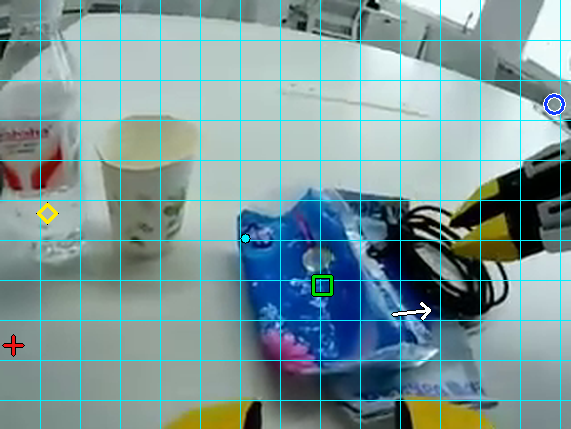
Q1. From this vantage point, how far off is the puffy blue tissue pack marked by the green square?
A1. 0.230 metres.

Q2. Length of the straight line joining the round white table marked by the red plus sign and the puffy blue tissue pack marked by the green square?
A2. 0.199 metres or so.

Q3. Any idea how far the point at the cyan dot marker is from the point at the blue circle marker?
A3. roughly 2.945 metres

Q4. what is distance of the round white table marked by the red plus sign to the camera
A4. Somewhere near 0.171 metres.

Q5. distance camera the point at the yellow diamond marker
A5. Its depth is about 0.198 metres.

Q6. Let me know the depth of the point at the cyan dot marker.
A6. About 0.249 metres.

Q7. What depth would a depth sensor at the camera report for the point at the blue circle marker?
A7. 2.218 metres, roughly.

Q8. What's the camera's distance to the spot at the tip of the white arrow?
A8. Maybe 0.254 metres.

